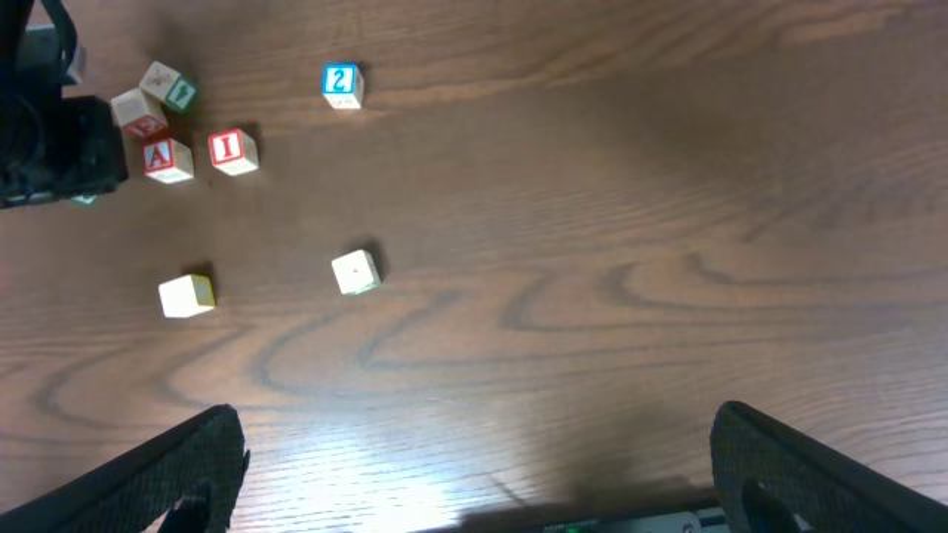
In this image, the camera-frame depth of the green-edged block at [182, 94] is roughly 46 centimetres.
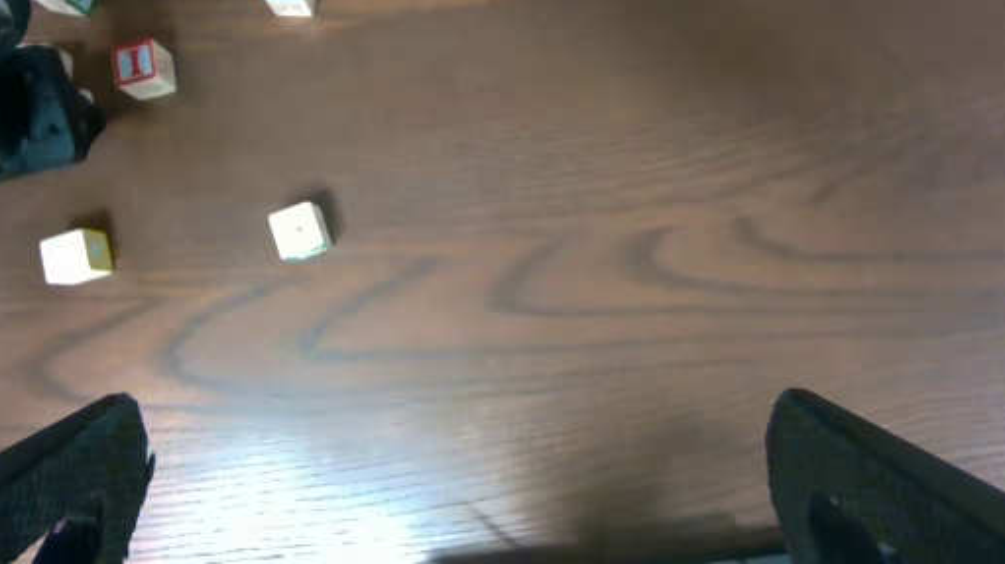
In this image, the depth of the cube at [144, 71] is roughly 44 centimetres.
